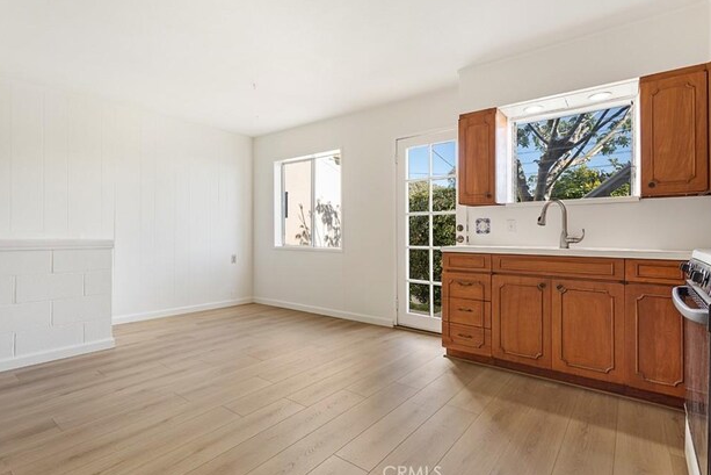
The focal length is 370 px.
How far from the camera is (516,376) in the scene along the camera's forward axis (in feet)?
8.71

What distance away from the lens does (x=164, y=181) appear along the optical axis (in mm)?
4656

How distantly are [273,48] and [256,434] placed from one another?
2725 mm

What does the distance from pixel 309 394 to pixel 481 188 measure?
6.83 ft

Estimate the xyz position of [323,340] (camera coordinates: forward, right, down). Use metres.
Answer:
(3.57, -0.31, 1.00)

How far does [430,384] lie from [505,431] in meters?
0.65

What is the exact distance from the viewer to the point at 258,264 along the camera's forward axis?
18.5 ft

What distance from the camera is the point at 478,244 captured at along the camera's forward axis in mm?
3312

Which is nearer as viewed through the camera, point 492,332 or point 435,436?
point 435,436

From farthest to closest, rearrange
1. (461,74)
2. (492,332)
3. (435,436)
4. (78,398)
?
(461,74) → (492,332) → (78,398) → (435,436)

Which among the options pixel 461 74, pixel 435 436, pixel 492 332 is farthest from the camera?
pixel 461 74

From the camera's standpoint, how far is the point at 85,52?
3001mm

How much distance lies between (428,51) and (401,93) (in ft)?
2.88

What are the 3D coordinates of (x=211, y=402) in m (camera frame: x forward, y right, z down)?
(2.25, -0.88, 1.00)

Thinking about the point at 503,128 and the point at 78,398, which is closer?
the point at 78,398

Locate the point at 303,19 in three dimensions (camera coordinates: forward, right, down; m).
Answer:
(2.53, -0.36, -1.51)

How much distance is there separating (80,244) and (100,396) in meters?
1.49

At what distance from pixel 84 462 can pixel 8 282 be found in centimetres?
203

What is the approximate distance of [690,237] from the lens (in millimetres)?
2439

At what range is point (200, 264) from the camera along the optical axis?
502 centimetres

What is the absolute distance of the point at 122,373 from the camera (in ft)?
8.94

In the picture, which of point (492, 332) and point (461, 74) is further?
point (461, 74)

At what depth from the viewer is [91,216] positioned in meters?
4.03
